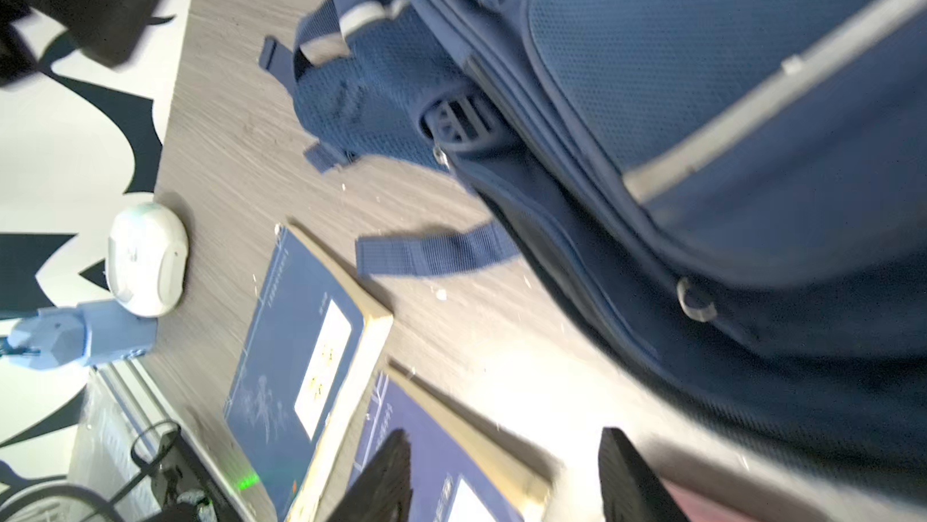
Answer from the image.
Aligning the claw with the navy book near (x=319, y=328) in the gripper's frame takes 14.5 cm left and 10.1 cm down.
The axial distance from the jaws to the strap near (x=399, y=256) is 16.2 cm.
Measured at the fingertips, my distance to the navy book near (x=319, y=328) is 23.7 cm.
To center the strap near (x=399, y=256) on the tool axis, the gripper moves 8.0 cm left and 4.6 cm down.
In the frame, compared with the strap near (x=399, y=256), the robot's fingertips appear lower.
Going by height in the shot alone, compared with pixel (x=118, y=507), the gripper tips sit higher.
